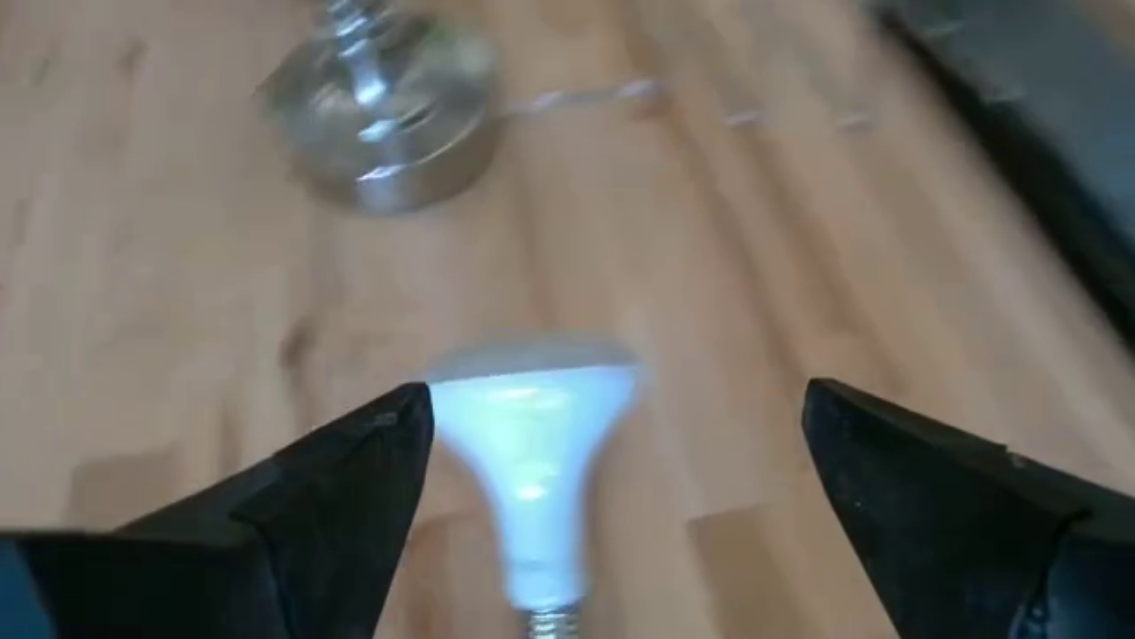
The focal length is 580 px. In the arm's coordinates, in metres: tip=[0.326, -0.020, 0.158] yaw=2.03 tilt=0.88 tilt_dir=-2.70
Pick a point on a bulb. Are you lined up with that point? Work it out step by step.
Bulb: pixel (529, 398)
Where the gripper would land if lowered vertically: (581, 535)
Error right in the picture ≈ -0.022 m
Error up in the picture ≈ 0.044 m
Picture right, in the arm's axes = (cos(yaw), sin(yaw)) = (cos(2.03), sin(2.03)) = (-0.443, 0.896)
Picture up, in the arm's axes = (-sin(yaw), cos(yaw)) = (-0.896, -0.443)
Move = error right · picture right + error up · picture up = -0.022 · (-0.443, 0.896) + 0.044 · (-0.896, -0.443) = (-0.030, -0.039) m
Target = tip + move = (0.326, -0.020) + (-0.030, -0.039) = (0.296, -0.059) m
Distance to move = √((-0.030)² + (-0.039)²) = 0.049 m
Lined up (within 0.02 m)? 0.049 ≥ 0.02, so no
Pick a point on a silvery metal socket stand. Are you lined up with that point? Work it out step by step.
Silvery metal socket stand: pixel (376, 96)
Where the gripper would land if lowered vertically: (581, 535)
Error right in the picture ≈ -0.106 m
Error up in the picture ≈ 0.209 m
Picture right, in the arm's axes = (cos(yaw), sin(yaw)) = (cos(2.03), sin(2.03)) = (-0.443, 0.896)
Picture up, in the arm's axes = (-sin(yaw), cos(yaw)) = (-0.896, -0.443)
Move = error right · picture right + error up · picture up = -0.106 · (-0.443, 0.896) + 0.209 · (-0.896, -0.443) = (-0.140, -0.188) m
Target = tip + move = (0.326, -0.020) + (-0.140, -0.188) = (0.186, -0.208) m
Distance to move = √((-0.140)² + (-0.188)²) = 0.234 m
Lined up (within 0.02 m)? 0.234 ≥ 0.02, so no
